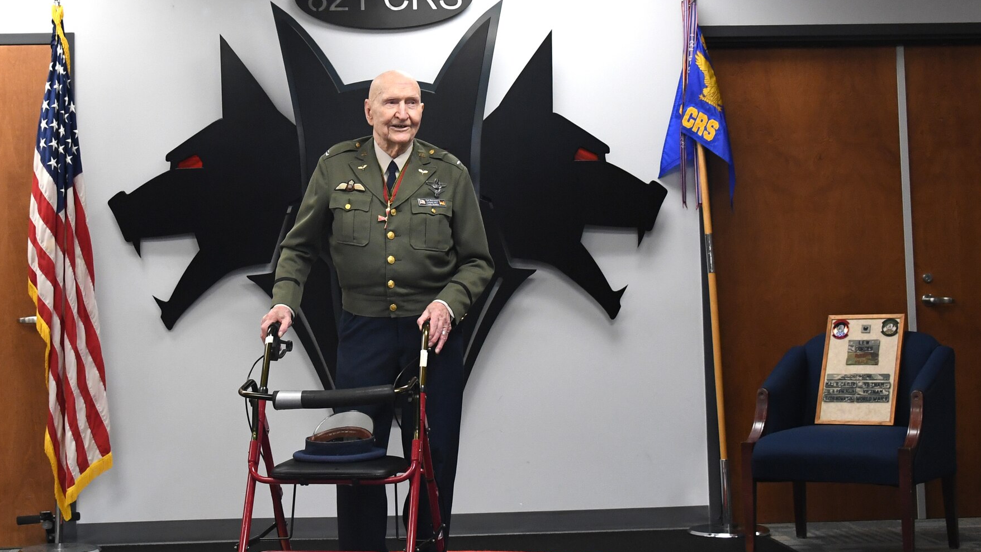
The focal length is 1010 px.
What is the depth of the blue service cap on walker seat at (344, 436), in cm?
237.7
